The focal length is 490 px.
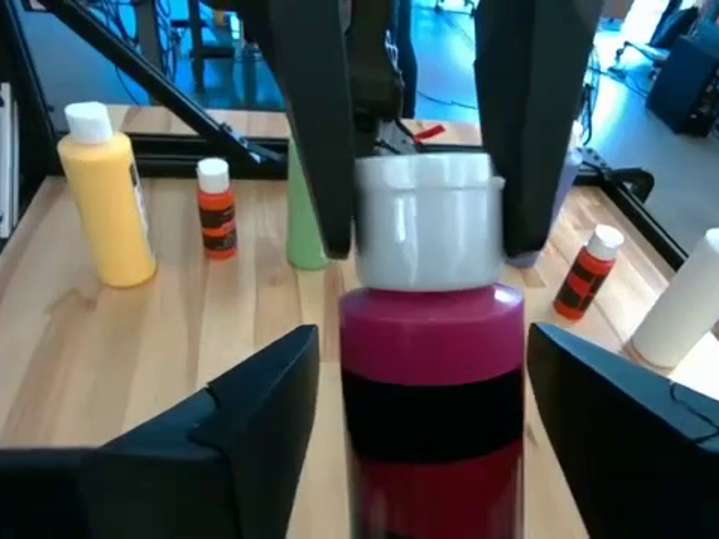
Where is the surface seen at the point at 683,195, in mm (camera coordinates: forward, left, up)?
(2391, -1669, 381)

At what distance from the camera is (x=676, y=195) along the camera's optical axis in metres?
2.384

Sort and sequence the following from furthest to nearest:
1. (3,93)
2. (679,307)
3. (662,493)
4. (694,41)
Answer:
(694,41) > (3,93) > (679,307) > (662,493)

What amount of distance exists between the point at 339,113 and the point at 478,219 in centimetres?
2.8

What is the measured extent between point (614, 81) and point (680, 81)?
73.5cm

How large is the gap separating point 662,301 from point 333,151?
1.487 feet

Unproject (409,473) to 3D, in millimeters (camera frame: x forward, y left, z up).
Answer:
(78, -8, -33)

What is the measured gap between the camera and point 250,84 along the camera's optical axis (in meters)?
2.535

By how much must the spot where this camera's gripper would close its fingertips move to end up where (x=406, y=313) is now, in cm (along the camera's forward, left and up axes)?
(-3.3, 1.0, 1.0)

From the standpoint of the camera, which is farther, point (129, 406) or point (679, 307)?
point (679, 307)

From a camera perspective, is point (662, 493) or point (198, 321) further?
point (198, 321)

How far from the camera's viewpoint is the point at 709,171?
8.624 feet

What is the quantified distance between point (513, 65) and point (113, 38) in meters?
0.516

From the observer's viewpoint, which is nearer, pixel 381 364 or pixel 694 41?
pixel 381 364

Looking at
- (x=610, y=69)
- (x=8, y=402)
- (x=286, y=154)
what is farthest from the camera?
(x=610, y=69)

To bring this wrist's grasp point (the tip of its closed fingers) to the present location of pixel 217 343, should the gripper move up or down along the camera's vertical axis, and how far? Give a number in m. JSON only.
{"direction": "down", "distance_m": 0.045}

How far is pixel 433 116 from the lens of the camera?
8.754ft

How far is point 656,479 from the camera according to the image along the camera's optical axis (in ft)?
0.207

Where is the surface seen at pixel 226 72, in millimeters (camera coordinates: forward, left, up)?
(2680, 719, 1074)

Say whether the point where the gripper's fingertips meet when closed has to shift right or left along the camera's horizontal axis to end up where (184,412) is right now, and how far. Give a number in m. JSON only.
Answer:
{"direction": "left", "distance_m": 0.041}

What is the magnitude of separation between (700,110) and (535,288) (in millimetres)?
3238

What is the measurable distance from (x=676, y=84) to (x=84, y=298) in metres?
3.603

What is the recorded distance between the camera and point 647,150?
275.5cm

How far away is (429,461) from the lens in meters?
0.077

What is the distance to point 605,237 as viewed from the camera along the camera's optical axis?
0.429 m

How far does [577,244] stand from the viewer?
583 mm

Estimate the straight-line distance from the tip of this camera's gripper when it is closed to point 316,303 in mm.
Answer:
363
